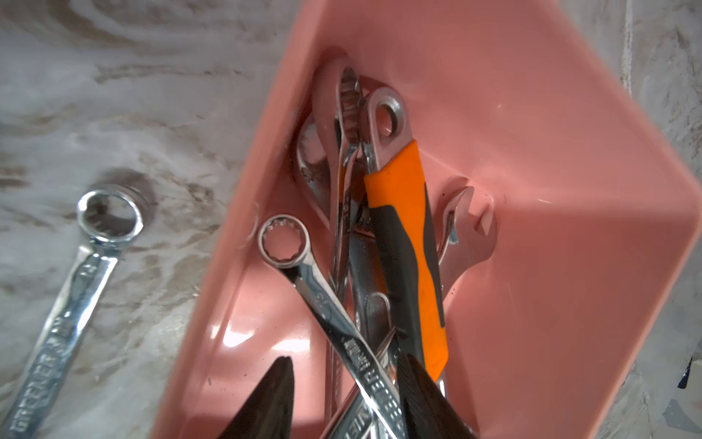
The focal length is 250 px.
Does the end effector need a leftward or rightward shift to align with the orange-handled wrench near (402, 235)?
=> right
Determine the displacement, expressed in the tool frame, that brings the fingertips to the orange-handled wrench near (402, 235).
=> right: 2.1 cm, then up: 4.3 cm, then forward: 2.0 cm
